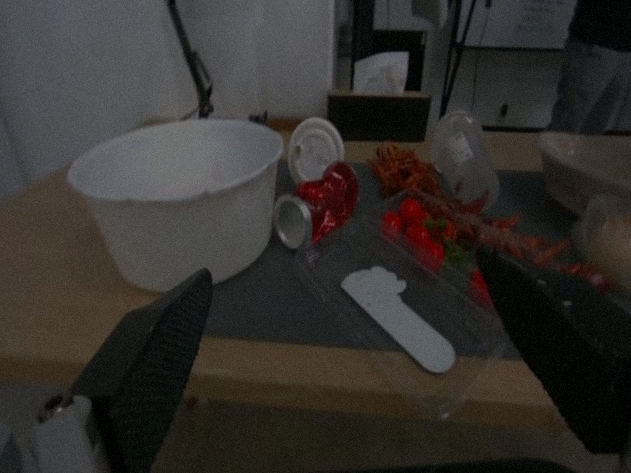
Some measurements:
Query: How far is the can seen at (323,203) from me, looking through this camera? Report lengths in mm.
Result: 419mm.
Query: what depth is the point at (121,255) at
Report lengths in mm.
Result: 322mm.
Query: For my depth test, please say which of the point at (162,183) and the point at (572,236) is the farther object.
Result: The point at (162,183).
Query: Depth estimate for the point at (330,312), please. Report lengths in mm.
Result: 308mm.
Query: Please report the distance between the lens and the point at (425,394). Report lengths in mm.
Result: 246mm.
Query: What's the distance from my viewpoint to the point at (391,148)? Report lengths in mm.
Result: 599mm.
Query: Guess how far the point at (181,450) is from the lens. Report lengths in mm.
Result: 1039mm.
